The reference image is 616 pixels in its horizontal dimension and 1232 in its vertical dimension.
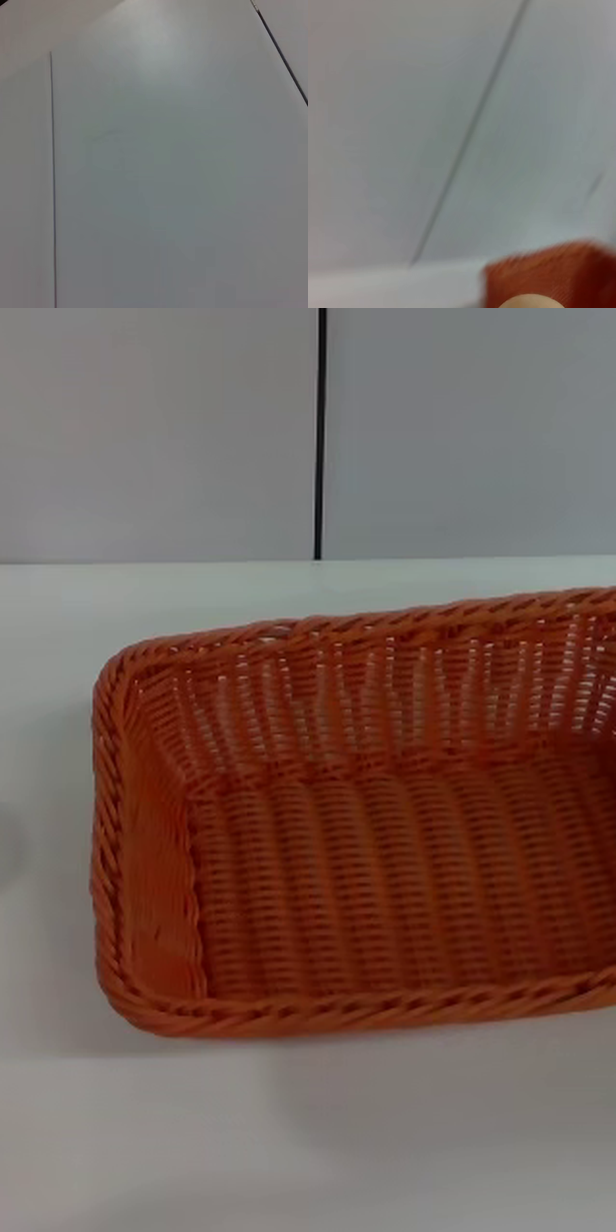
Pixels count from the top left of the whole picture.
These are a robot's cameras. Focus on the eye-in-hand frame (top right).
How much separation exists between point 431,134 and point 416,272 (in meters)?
0.18

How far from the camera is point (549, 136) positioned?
0.59 m

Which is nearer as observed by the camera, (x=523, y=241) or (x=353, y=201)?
(x=353, y=201)

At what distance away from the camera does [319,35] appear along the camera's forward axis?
30.1 centimetres

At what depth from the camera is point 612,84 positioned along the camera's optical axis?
633mm

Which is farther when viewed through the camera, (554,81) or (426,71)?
(554,81)

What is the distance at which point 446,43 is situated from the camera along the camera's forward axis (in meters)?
0.39

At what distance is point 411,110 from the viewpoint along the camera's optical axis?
0.40 m

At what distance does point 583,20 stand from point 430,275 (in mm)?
358

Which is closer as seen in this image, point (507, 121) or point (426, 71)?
point (426, 71)

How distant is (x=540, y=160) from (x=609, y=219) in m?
0.36

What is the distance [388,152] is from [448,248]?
0.685 feet

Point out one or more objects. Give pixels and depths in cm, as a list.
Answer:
- basket [578,276]: 53.0 cm

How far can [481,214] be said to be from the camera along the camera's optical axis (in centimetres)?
57.9

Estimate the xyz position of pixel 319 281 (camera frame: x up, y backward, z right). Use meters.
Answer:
(-0.128, -0.410, -0.142)

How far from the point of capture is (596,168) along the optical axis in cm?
73.8

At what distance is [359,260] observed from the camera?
45.4 centimetres

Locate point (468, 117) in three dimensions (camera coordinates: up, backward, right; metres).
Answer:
(0.041, -0.458, 0.007)
